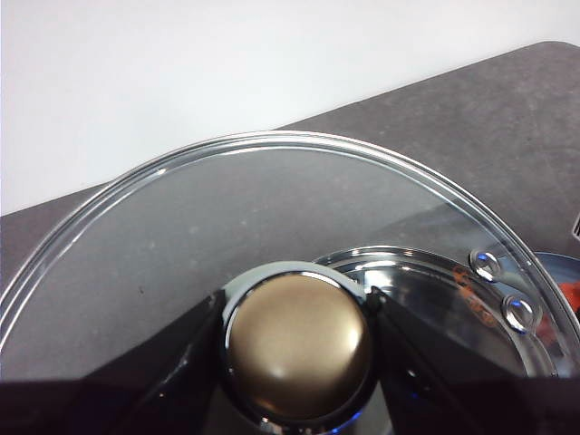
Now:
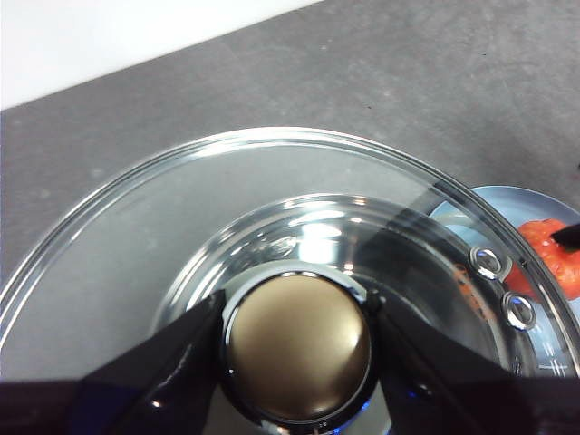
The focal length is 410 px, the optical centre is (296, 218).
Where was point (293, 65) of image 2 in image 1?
hidden
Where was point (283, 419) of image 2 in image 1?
moved
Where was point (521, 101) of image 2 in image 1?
[564, 180]
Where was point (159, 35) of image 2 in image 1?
[246, 123]
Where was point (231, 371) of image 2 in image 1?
moved
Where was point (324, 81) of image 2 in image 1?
hidden
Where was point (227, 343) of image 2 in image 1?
moved
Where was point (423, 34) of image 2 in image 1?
[471, 122]
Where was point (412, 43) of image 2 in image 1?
[461, 129]
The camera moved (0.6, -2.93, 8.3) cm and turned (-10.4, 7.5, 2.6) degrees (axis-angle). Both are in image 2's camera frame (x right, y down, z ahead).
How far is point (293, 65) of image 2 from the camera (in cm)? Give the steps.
Same point in image 1: hidden, so can't triangulate
Estimated depth ≈ 65.8 cm
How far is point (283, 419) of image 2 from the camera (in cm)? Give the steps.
Same point in image 1: it moved, so can't triangulate
Estimated depth ≈ 9.7 cm
